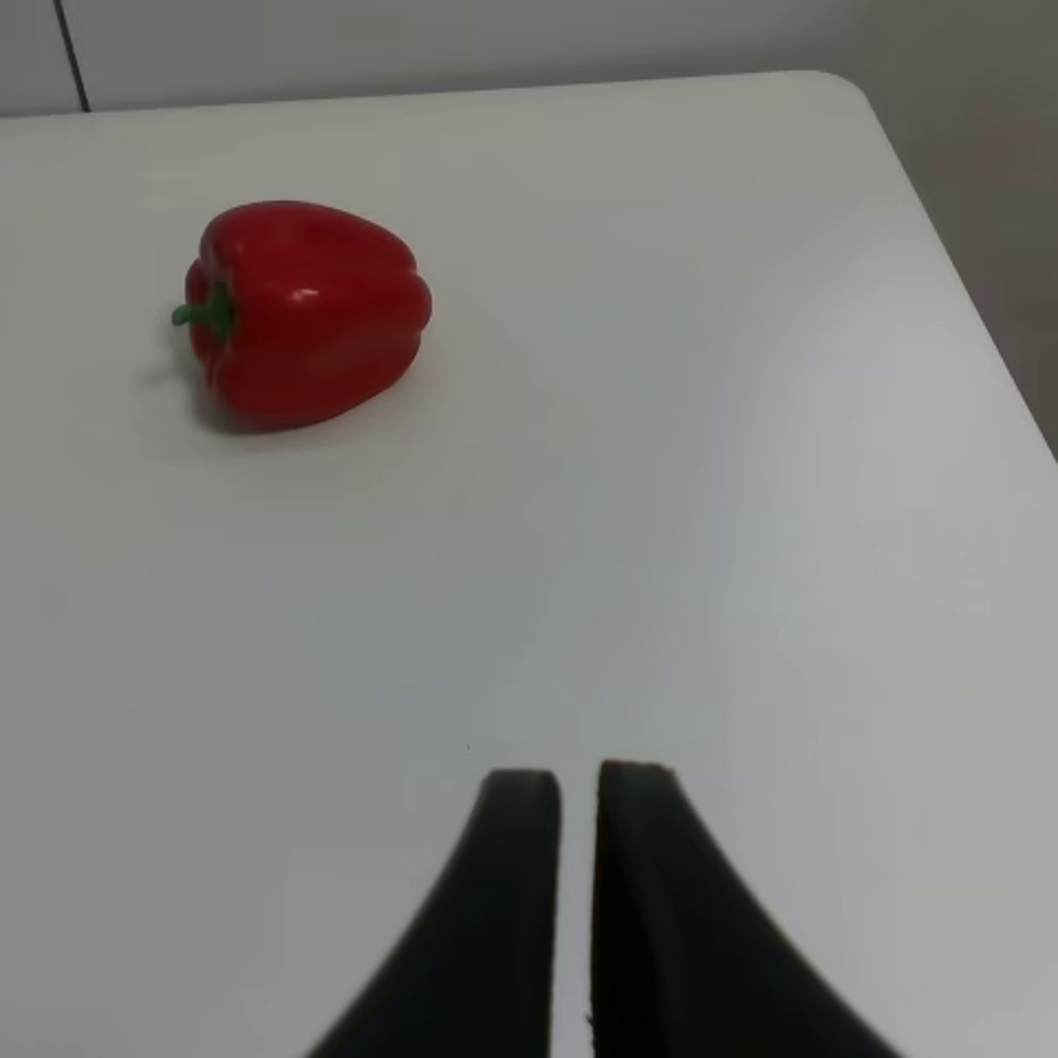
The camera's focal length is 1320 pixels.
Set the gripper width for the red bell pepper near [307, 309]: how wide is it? About 9.1 cm, judging by the image.
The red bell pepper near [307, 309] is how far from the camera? It's about 48.3 cm away.
